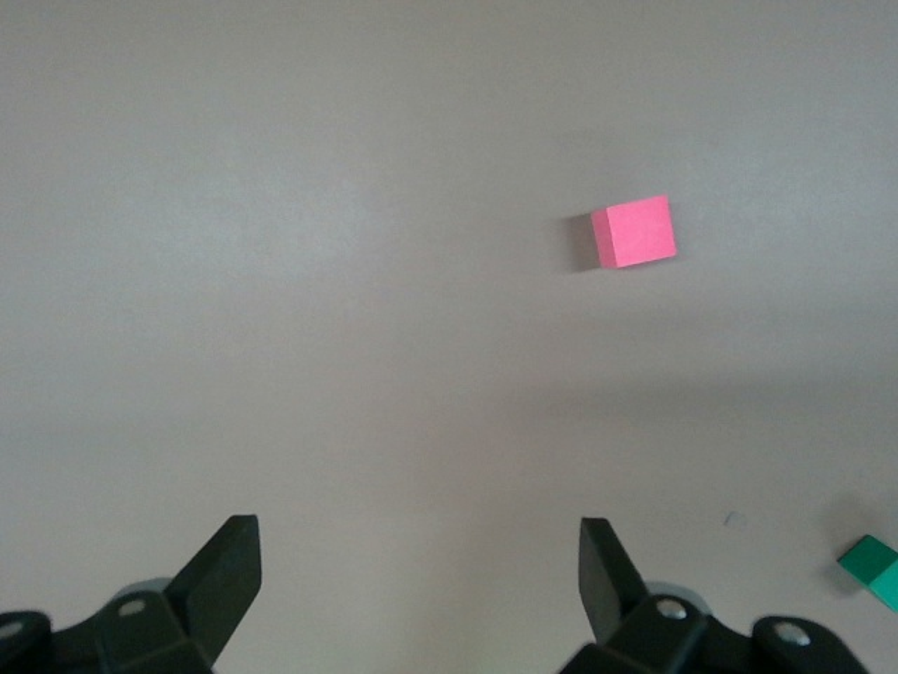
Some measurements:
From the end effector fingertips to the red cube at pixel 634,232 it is 43.5 cm.
